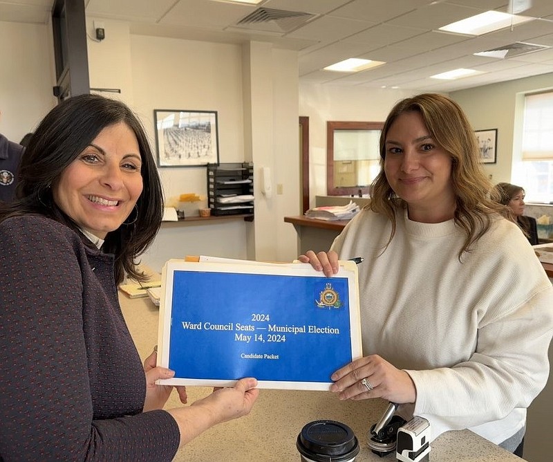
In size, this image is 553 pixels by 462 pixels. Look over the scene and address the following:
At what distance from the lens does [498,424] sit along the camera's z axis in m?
1.14

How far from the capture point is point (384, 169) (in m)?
1.41

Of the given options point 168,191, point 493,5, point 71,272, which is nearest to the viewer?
point 71,272

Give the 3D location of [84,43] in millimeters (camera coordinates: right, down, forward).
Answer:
(-1107, -1079, 2650)

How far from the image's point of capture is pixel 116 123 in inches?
34.2

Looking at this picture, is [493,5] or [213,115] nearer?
[493,5]

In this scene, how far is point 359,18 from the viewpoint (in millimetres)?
3834

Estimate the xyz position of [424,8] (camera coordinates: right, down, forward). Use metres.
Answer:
(1.16, -1.75, 3.62)

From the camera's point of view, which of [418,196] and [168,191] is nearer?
[418,196]

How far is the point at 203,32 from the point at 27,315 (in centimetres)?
407

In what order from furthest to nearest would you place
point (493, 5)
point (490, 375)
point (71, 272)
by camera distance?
point (493, 5)
point (490, 375)
point (71, 272)

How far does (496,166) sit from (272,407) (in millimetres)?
7194

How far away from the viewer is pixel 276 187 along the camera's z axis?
4922mm

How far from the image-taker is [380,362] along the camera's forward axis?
0.95m

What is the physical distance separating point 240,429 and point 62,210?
60 cm

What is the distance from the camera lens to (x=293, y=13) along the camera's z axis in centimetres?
369

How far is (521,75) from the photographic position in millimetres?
6535

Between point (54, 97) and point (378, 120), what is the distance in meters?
5.19

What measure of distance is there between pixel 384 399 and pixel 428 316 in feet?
0.83

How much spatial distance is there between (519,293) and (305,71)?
5.37 meters

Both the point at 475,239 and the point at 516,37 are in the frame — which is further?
the point at 516,37

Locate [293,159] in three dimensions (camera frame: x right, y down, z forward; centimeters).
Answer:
(19, -79, 505)

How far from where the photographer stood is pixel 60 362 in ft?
1.92
